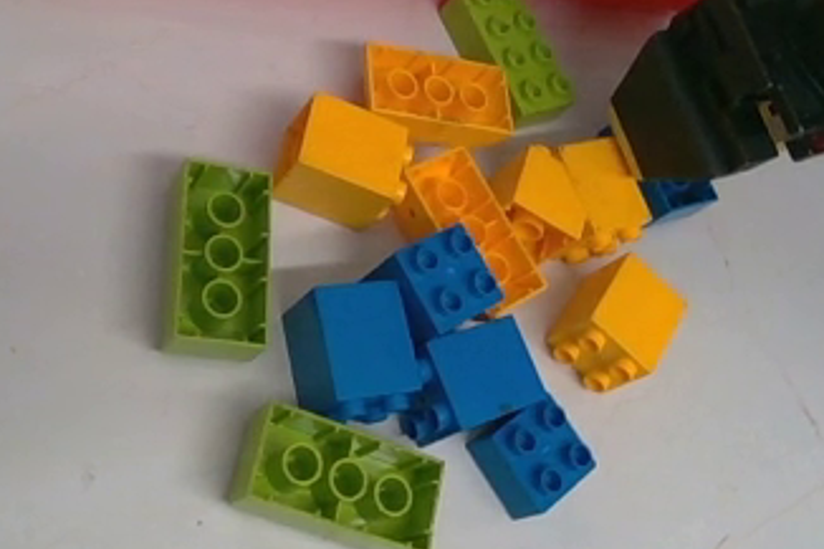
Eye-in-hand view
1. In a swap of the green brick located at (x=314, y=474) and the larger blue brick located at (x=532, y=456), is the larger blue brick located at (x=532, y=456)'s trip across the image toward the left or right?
left
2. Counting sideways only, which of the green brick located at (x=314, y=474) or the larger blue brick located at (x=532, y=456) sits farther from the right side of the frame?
the green brick
